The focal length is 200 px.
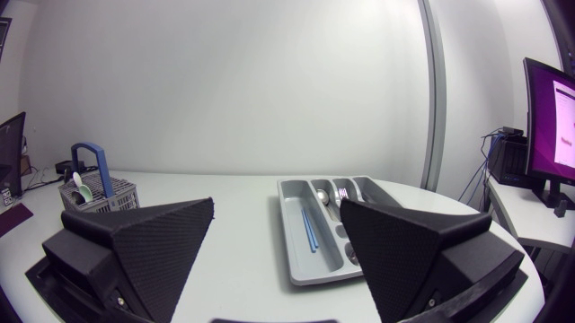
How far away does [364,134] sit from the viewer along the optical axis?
79.7 cm

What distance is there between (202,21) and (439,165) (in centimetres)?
107.9

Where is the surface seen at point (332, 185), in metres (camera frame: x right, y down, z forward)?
(0.147, 0.094, 0.544)

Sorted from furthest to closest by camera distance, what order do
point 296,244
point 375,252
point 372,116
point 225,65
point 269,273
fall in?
point 372,116 → point 225,65 → point 296,244 → point 269,273 → point 375,252

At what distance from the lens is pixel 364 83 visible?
0.755 meters

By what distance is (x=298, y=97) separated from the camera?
765 mm

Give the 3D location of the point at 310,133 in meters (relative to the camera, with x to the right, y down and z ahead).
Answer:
(0.122, -0.070, 0.794)

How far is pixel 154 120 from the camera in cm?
77.0

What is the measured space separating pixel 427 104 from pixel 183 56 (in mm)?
1111

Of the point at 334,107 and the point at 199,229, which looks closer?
the point at 199,229

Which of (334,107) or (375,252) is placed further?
(334,107)

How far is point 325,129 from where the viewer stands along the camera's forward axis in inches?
31.16

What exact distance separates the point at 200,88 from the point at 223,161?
314mm

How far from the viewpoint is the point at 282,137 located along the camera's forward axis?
31.31 inches

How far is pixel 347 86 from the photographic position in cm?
75.7

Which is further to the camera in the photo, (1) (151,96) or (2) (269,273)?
(1) (151,96)

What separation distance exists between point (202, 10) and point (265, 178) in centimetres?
76.1

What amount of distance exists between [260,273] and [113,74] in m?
1.077

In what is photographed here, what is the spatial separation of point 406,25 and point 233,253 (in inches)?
43.25

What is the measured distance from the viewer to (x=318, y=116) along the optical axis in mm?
780

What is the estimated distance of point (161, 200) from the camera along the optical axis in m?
0.544

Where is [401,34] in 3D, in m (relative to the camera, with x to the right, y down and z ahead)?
(0.558, -0.535, 0.701)

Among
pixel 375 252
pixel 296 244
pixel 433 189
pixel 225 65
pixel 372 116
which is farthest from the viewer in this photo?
pixel 372 116
